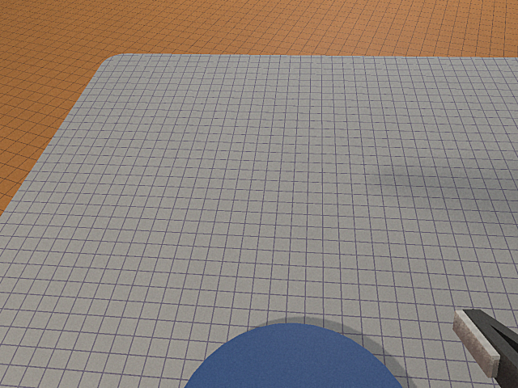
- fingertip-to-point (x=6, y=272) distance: 0.17 meters
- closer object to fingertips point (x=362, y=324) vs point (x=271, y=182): point (x=362, y=324)
